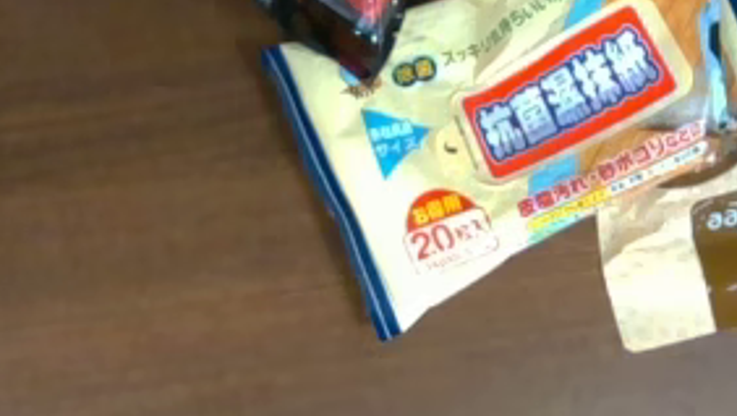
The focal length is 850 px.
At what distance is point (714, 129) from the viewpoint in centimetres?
33.3

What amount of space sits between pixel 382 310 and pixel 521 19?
0.139 meters

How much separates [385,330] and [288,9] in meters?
0.145

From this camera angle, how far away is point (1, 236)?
369 millimetres

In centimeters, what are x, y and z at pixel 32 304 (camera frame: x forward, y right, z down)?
(36.7, -13.9, 4.1)

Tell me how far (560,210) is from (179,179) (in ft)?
0.541

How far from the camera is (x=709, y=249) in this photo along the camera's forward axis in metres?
0.382

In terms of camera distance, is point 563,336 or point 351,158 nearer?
point 351,158

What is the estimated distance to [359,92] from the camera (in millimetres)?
371

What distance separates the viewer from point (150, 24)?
38.4cm

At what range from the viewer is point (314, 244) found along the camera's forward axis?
1.256 feet

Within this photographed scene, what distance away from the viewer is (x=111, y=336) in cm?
37.0

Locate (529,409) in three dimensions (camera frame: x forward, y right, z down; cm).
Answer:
(38.7, 7.5, 9.3)

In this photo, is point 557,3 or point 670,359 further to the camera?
point 670,359

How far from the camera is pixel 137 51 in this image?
0.382 metres

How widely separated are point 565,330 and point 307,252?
0.126 metres

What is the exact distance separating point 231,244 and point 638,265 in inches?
7.40

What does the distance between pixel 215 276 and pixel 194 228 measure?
22 mm

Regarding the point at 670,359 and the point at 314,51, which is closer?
the point at 314,51

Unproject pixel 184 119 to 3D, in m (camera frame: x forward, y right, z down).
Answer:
(0.382, -0.080, -0.039)

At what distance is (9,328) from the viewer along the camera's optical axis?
0.366 metres
